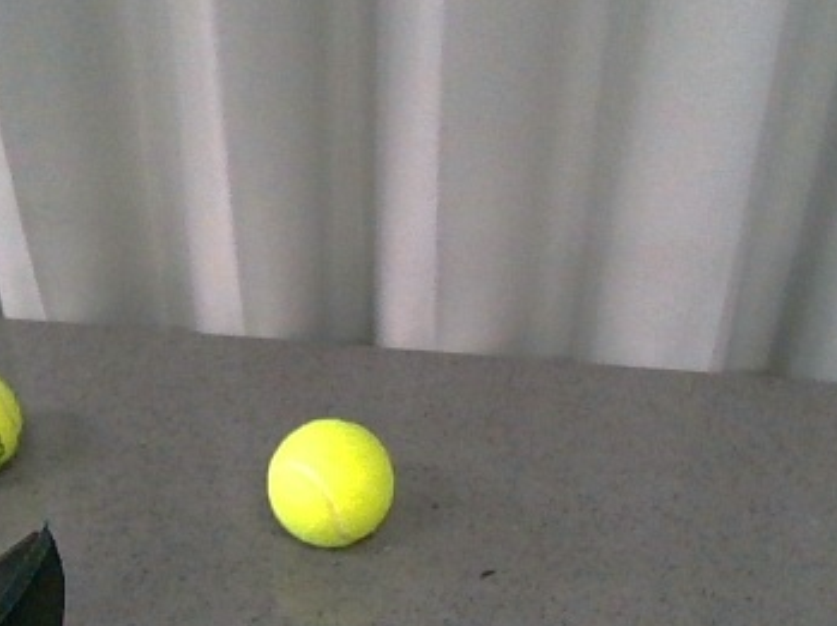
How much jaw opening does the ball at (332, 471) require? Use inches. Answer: 2.6 in
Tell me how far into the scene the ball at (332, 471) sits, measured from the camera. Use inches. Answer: 19.7 in
